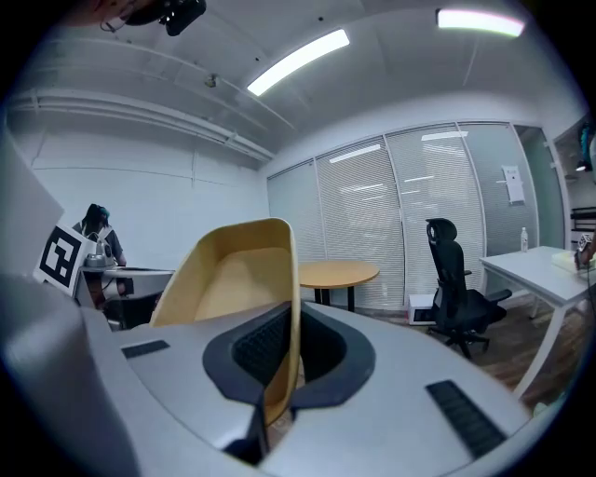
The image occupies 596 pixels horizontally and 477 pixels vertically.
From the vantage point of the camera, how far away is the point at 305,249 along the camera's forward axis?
2.343 m

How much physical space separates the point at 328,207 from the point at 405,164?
4.066 ft

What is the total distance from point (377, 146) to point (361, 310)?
234.9 centimetres

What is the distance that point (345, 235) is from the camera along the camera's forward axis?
6.489 feet

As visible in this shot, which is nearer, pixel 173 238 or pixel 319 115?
pixel 173 238

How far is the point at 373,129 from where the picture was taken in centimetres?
161.4

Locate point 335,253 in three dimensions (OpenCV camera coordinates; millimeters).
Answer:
(566, 274, 2065)

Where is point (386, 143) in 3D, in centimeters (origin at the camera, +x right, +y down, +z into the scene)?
(120.9, -126.3, 154.7)

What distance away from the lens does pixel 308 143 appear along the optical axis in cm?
220.7

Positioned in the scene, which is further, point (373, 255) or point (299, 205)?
point (299, 205)

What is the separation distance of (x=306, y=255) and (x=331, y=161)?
5.166 feet

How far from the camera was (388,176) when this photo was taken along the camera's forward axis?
62.82 inches

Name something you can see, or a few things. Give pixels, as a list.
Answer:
- container [239,284]

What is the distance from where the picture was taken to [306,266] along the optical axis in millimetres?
1689

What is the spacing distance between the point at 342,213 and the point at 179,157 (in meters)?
2.680

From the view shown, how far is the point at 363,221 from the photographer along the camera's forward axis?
5.987 ft

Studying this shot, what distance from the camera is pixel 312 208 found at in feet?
7.366

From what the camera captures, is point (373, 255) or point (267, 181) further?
point (267, 181)
